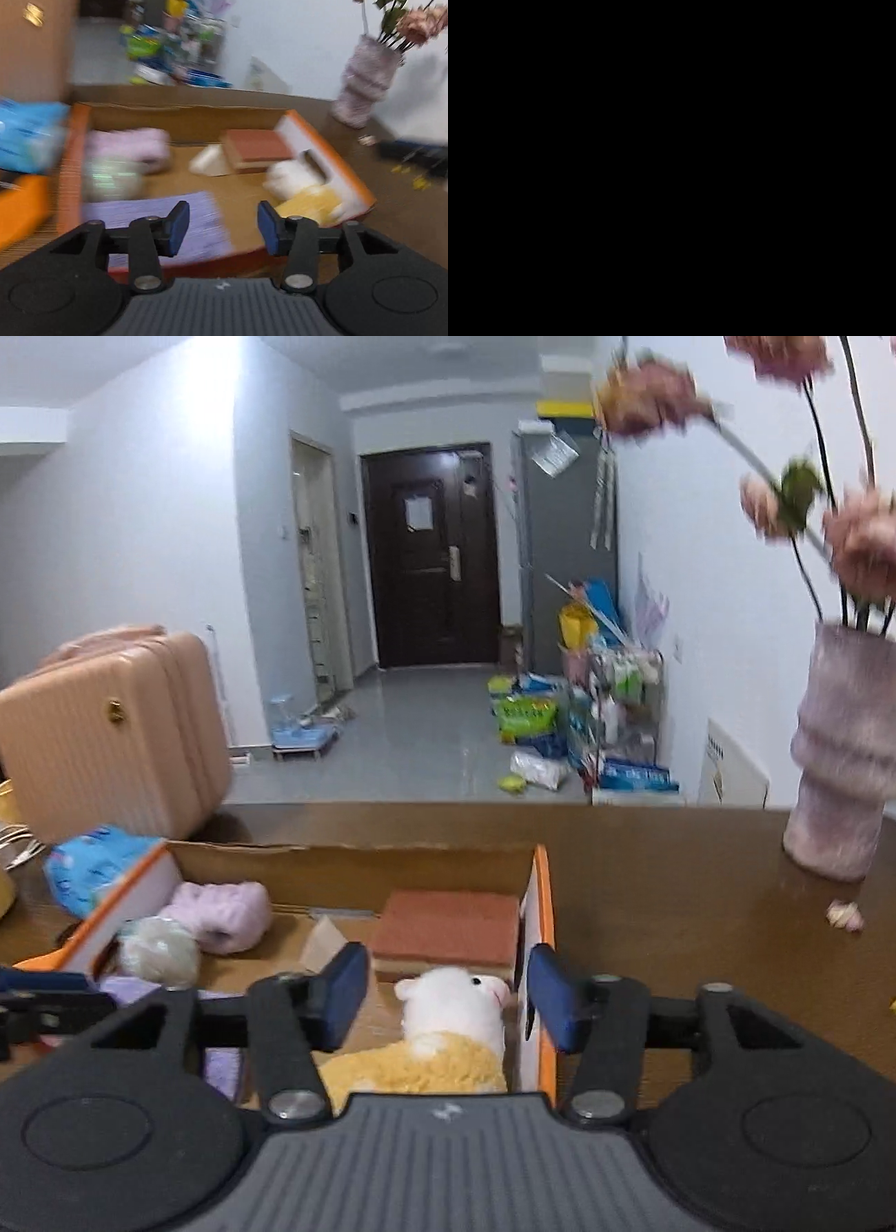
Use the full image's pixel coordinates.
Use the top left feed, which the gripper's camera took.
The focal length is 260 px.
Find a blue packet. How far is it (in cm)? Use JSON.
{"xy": [13, 137], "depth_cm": 24.2}
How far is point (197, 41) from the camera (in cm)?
193.7
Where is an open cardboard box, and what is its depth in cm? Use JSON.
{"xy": [190, 116], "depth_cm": 36.8}
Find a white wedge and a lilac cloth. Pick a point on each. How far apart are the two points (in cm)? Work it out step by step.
White wedge: pixel (208, 161), depth ≈ 34.1 cm
Lilac cloth: pixel (203, 227), depth ≈ 24.9 cm
Gap in the image plane ≈ 5.9 cm
Depth gap = 34.1 − 24.9 = 9.2 cm
Straight-line distance = √(gap in the image plane² + depth gap²) = √(5.9² + 9.2²) = 10.9 cm
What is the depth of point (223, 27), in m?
1.920
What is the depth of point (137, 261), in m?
0.070
